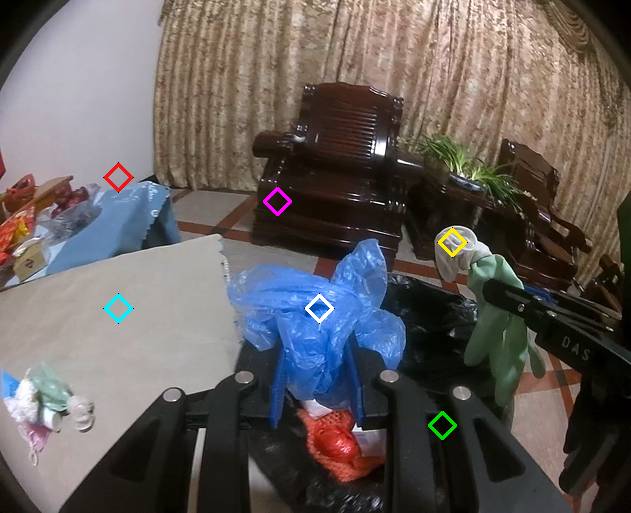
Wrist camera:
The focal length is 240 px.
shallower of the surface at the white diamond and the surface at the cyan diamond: surface at the white diamond
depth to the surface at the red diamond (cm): 148.3
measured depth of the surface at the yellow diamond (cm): 17.3
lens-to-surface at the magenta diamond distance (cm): 118.4
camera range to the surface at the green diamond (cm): 6.1
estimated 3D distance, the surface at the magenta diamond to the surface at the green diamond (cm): 121.5
